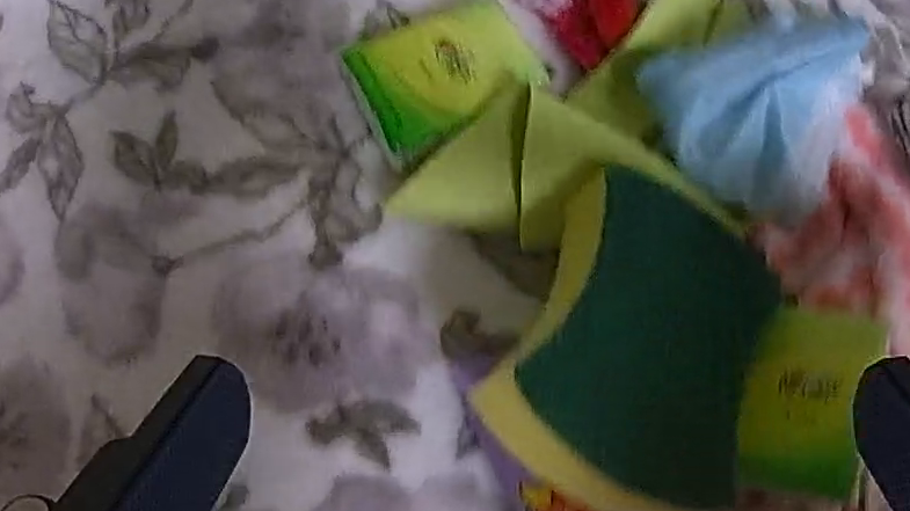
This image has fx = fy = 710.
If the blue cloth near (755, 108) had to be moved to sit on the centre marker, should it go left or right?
left
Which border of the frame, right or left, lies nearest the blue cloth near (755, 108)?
right
